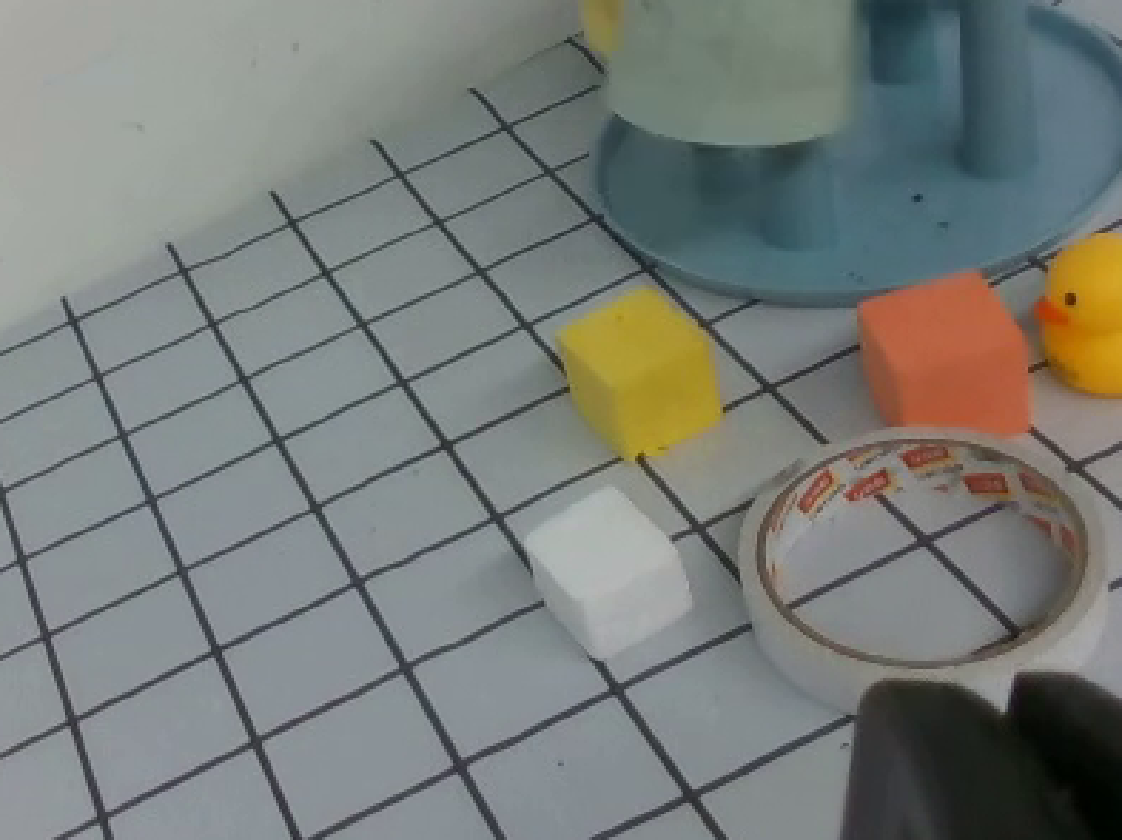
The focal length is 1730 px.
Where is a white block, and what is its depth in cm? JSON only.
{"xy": [610, 576], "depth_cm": 47.1}
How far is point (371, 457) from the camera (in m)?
0.574
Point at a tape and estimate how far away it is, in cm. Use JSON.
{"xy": [869, 468], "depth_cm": 49.6}
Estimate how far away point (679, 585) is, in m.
0.479
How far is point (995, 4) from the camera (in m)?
0.562
